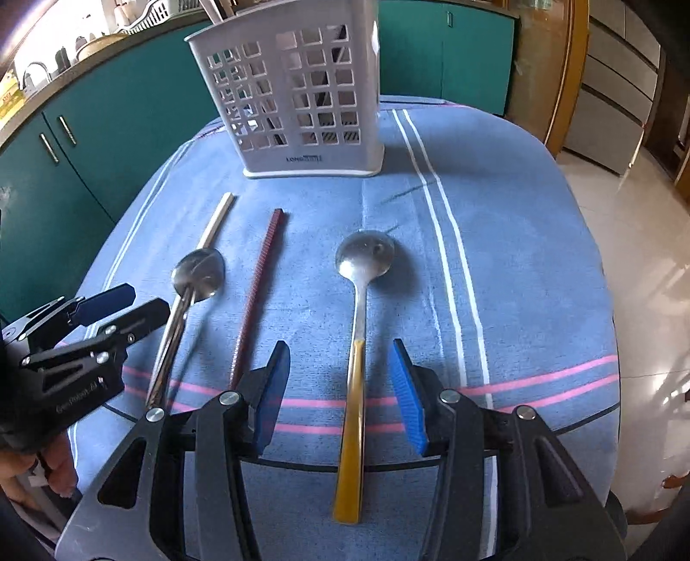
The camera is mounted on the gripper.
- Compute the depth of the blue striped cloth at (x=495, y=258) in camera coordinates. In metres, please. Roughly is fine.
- Approximately 0.16 metres.
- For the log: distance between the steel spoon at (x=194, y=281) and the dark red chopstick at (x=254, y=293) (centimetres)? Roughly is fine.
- I'd say 5 centimetres.
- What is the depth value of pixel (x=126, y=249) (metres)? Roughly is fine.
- 0.22 metres or so.
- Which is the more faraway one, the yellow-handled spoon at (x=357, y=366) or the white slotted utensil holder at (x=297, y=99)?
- The white slotted utensil holder is more distant.
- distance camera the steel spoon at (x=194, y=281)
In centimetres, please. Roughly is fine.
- The depth is 16 centimetres.
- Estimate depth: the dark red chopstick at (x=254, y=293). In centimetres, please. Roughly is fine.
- About 17 centimetres.
